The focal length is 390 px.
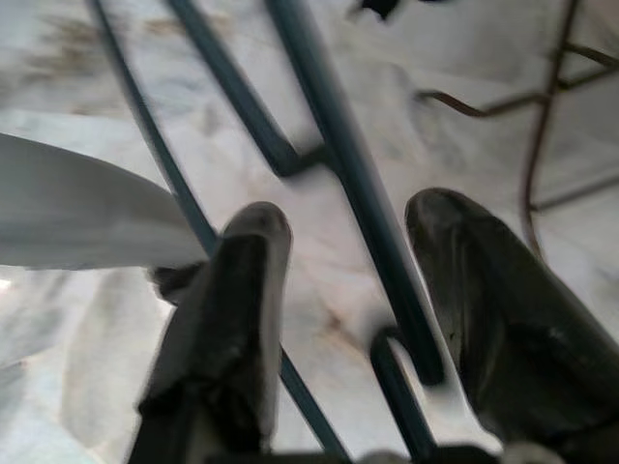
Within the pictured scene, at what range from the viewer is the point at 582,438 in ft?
0.203

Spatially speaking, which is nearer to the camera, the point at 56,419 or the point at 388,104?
the point at 56,419

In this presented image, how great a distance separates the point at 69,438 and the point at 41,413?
8.4 cm

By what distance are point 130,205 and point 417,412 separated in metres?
0.276

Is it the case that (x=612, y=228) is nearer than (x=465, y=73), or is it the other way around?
(x=612, y=228)

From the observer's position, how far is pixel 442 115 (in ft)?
3.179

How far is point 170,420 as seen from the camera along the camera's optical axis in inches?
2.46

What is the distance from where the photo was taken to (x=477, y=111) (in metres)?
0.962

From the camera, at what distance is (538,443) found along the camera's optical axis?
0.223 ft

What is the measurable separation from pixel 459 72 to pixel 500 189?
0.359 m

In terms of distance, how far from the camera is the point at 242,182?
3.121 ft

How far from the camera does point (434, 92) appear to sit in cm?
100.2

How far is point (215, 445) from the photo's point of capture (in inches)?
2.53

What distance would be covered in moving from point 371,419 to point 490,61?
0.924 m

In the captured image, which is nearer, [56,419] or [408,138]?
[56,419]

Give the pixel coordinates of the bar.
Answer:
(329, 145)

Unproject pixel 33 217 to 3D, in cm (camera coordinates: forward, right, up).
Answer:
(25.9, -18.5, 0.7)

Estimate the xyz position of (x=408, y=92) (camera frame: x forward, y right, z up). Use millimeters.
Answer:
(1014, 259, 351)
